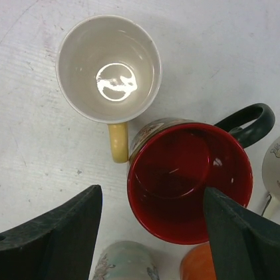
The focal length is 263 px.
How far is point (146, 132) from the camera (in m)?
0.243
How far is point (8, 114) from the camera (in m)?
0.289
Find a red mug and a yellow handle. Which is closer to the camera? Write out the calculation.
Red mug: at (189, 179), depth ~ 31.5 cm
Yellow handle: at (119, 142), depth ~ 21.8 cm
Compare the depths: 21.8 < 31.5
Answer: yellow handle
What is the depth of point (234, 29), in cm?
29.9
